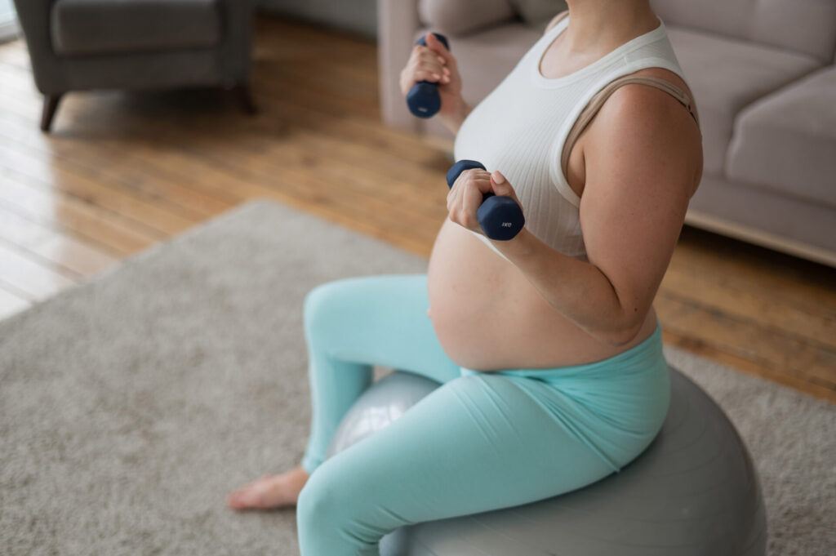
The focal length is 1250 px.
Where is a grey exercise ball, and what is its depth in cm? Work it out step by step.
Position in the image: (604, 511)
Edges: (330, 454), (762, 497)
Apparent size = sqrt((762 - 330)**2 + (497 - 454)**2) = 434 px
Actual size ~ 66.4 cm
Distance from the camera = focal length * actual size / apparent size = 1250 * 66.4 / 434 = 191.2 cm
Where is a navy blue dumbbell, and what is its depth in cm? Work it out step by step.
Position in the image: (425, 91)
Edges: (420, 117), (436, 33)
Apparent size = sqrt((436 - 420)**2 + (117 - 33)**2) = 86 px
Actual size ~ 13.8 cm
Distance from the camera = focal length * actual size / apparent size = 1250 * 13.8 / 86 = 200.6 cm
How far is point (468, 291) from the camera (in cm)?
192.1
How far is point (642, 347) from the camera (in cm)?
190.8
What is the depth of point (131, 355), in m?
2.92
